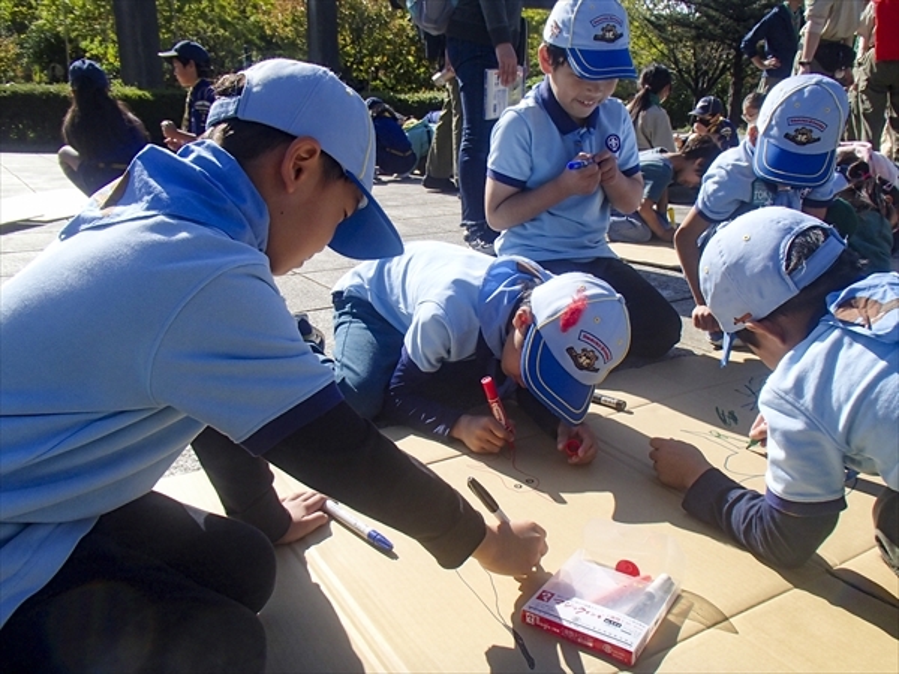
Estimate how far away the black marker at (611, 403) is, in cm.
223.4
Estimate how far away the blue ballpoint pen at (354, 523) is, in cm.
159.4
